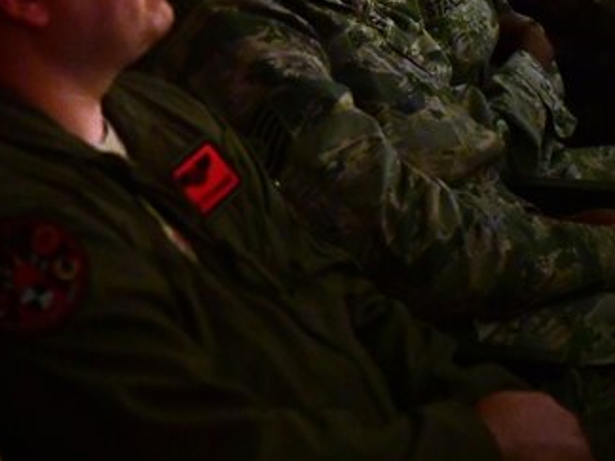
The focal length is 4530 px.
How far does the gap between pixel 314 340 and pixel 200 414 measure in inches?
18.6

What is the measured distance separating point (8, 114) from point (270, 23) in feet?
3.07

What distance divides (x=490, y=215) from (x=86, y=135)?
88 centimetres

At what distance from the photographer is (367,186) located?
4215mm

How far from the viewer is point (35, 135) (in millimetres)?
3496

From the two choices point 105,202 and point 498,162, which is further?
point 498,162

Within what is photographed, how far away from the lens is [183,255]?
11.8ft

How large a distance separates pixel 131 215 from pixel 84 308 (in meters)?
0.27

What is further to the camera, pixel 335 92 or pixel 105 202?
pixel 335 92

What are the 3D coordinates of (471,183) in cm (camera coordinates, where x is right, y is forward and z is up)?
(17, 463, 5)

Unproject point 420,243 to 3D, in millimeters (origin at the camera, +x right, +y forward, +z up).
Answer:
(106, 4257, -12)

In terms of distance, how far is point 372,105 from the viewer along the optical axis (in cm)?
464

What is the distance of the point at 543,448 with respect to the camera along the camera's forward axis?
12.3 feet

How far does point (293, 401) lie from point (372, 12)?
149cm

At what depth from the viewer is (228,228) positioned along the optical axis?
376 cm

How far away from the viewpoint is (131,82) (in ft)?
12.9

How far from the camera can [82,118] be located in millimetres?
3626

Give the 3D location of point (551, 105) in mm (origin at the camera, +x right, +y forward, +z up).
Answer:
(291, 5413, 149)

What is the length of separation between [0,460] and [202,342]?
0.33 meters

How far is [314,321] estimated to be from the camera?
376 centimetres
